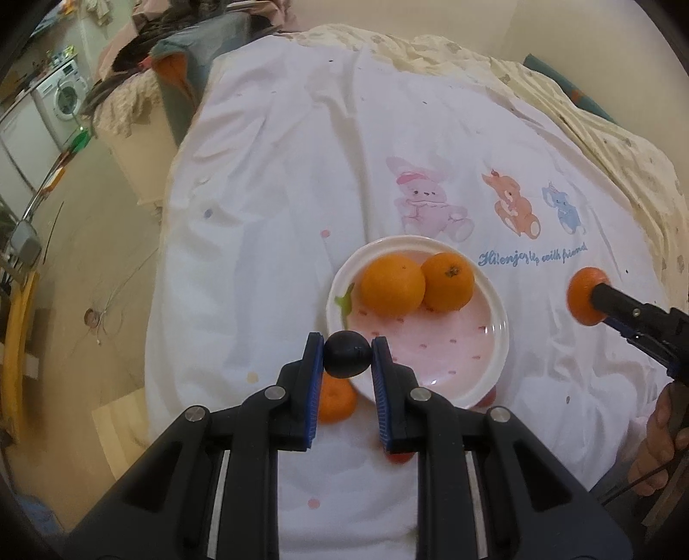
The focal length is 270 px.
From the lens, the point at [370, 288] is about 246 millimeters away.
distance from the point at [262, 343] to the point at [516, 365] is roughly 274 millimeters
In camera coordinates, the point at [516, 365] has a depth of 246 millimeters.
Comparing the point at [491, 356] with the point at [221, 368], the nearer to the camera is the point at [221, 368].
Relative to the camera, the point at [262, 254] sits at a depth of 260 millimeters.
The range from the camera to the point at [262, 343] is 223 millimeters.
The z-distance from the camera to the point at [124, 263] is 755 millimeters.
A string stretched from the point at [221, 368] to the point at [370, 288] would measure 152 millimeters.
